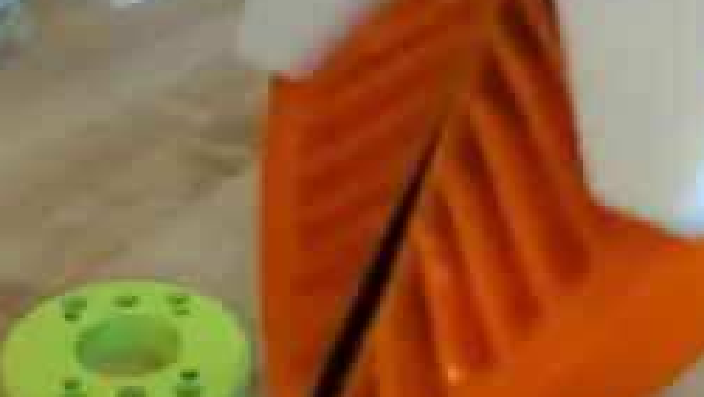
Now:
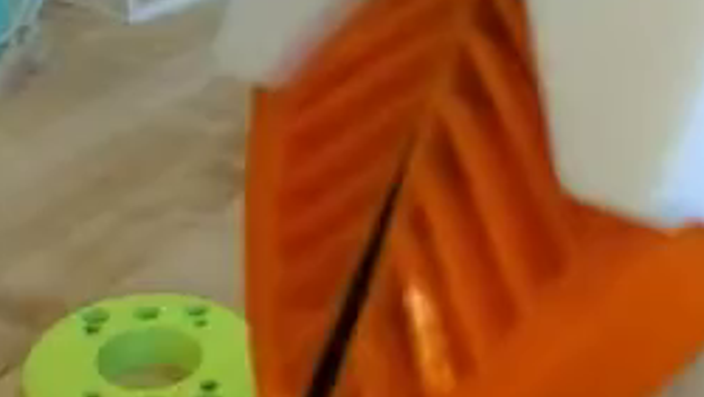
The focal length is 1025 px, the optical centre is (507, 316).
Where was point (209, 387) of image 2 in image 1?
[189, 376]
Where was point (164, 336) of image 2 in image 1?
[144, 324]
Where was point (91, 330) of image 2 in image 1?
[70, 317]
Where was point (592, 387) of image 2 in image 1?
[600, 375]
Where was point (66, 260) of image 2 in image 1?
[44, 245]
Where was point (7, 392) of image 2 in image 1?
out of view
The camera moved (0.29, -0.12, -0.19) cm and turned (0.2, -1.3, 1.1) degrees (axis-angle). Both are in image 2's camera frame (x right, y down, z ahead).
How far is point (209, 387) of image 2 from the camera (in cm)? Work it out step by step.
Same point in image 1: (189, 376)
Lens distortion: small
With the camera's turn undone = (189, 376) rotated by (-0.2, 1.3, -1.1) degrees = (215, 385)
Disparity in x = 215 - 209 = 6 px, too small to triangulate
Depth ≈ 38.6 cm
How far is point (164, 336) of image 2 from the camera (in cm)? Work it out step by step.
Same point in image 1: (144, 324)
Lens distortion: small
With the camera's turn undone = (144, 324) rotated by (-0.2, 1.3, -1.1) degrees = (170, 334)
Disparity in x = 170 - 164 = 6 px, too small to triangulate
Depth ≈ 40.9 cm
